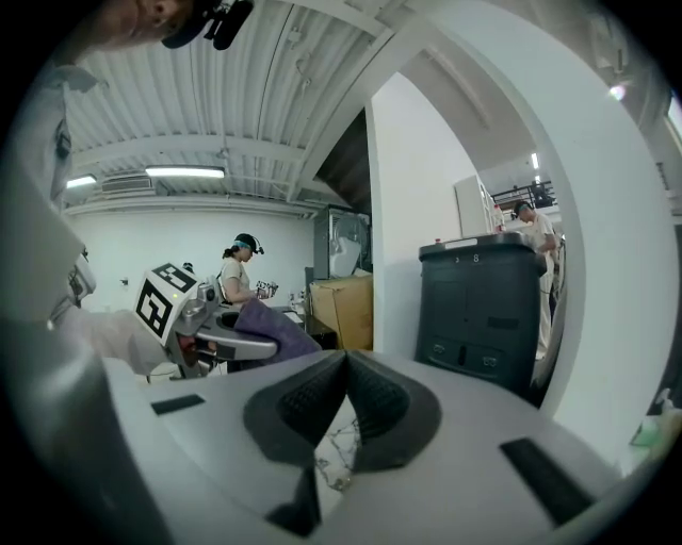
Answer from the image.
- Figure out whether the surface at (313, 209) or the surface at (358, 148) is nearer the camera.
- The surface at (358, 148)
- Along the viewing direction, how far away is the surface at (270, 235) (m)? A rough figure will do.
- Roughly 3.1 m
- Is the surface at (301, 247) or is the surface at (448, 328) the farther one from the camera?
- The surface at (301, 247)
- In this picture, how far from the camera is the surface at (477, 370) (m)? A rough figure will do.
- Roughly 0.5 m
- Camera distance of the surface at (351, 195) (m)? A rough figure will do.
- Roughly 2.4 m
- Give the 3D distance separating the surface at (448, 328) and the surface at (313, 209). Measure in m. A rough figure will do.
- Roughly 3.1 m
